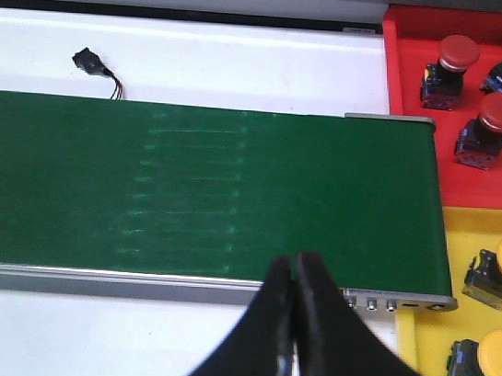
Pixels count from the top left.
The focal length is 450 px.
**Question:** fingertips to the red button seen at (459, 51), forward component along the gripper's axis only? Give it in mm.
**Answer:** Approximately 330 millimeters

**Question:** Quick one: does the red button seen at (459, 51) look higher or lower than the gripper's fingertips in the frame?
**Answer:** Higher

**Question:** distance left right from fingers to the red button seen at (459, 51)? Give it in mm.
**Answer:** 154 millimeters to the right

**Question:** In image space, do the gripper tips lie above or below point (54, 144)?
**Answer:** Below

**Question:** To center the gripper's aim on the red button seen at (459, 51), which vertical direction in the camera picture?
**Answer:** Up

